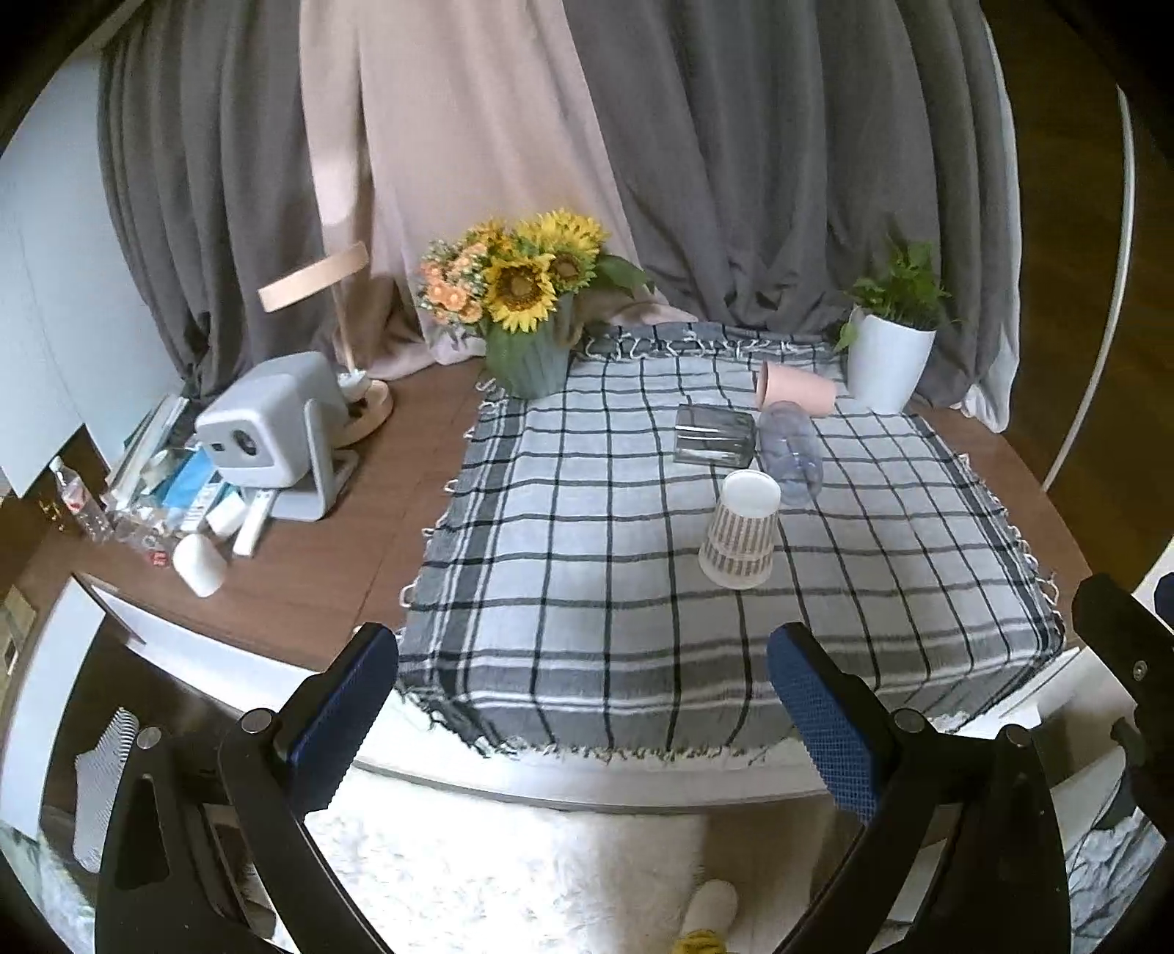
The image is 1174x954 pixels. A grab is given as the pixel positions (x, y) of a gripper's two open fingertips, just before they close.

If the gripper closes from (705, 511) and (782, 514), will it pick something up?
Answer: Yes

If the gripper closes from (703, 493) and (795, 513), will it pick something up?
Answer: Yes

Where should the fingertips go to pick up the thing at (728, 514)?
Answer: [[703, 511], [785, 531]]

